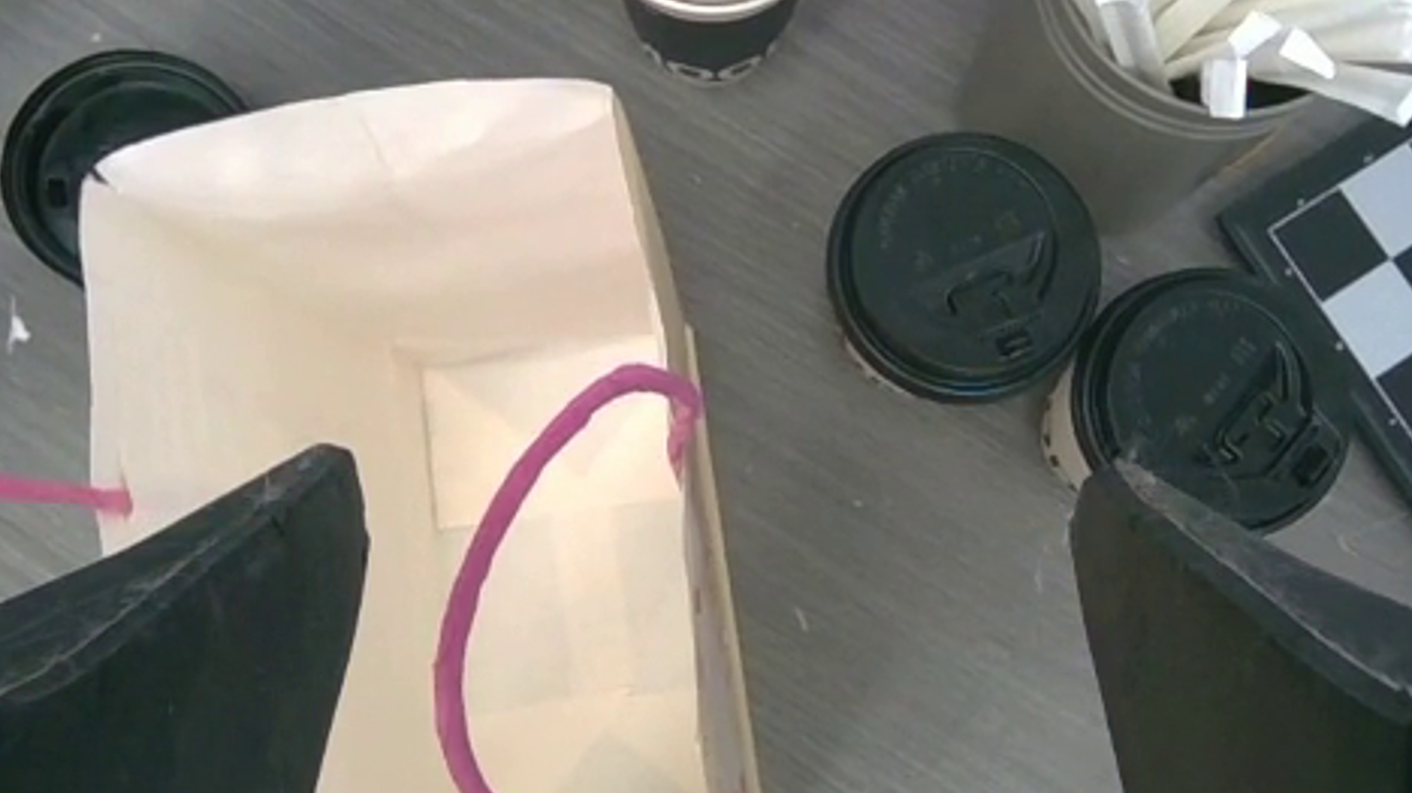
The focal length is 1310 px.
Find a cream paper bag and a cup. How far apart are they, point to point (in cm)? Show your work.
Cream paper bag: at (378, 263), depth ≈ 35.6 cm
Cup: at (966, 257), depth ≈ 42.3 cm
Gap across the image ≈ 17.2 cm
Depth gap = 42.3 − 35.6 = 6.7 cm
Straight-line distance = √(gap across the image² + depth gap²) = √(17.2² + 6.7²) = 18.5 cm
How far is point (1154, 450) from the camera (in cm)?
41.2
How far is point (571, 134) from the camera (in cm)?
28.2
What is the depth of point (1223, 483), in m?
0.410
